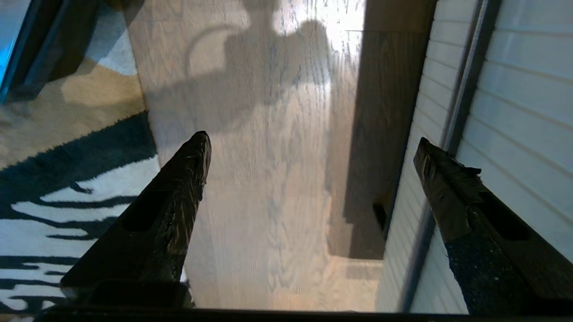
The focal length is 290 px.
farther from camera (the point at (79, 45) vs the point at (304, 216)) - The point at (304, 216).
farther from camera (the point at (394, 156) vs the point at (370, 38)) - The point at (394, 156).
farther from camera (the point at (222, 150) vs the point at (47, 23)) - The point at (222, 150).
